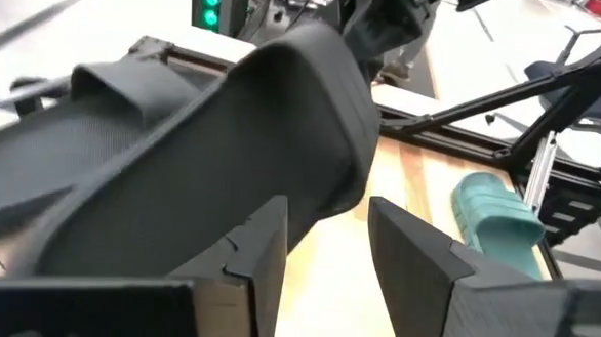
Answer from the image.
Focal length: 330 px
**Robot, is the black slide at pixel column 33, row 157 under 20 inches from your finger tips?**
Yes

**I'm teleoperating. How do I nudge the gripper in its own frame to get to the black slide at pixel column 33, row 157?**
Left 7.6 inches, down 0.9 inches and forward 4.4 inches

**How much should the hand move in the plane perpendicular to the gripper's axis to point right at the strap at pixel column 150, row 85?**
Left 5.1 inches and up 0.7 inches

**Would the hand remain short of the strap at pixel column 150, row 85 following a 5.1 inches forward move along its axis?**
Yes

